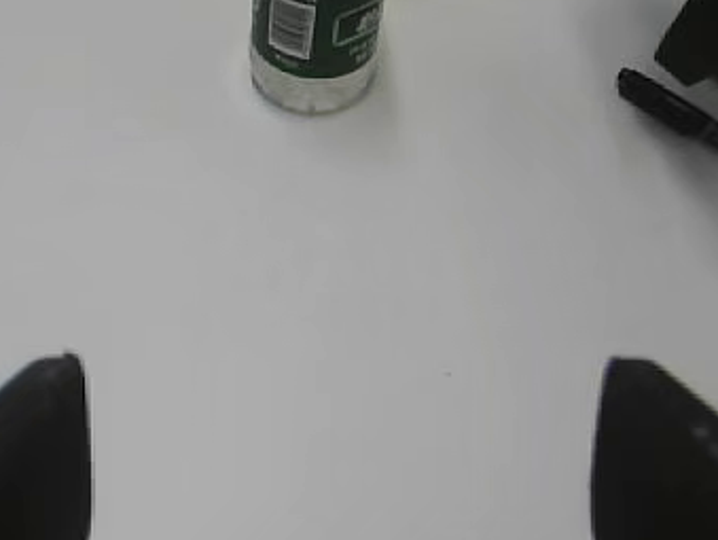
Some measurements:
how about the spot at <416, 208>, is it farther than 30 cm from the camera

Yes.

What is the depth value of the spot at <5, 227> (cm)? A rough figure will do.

Around 42 cm.

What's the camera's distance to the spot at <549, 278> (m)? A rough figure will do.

It's about 0.44 m away.

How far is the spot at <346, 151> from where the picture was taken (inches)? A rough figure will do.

It's roughly 18 in from the lens.

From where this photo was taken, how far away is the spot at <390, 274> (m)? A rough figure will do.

Estimated at 0.43 m.

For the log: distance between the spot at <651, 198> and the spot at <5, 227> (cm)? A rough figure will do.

Approximately 28 cm.

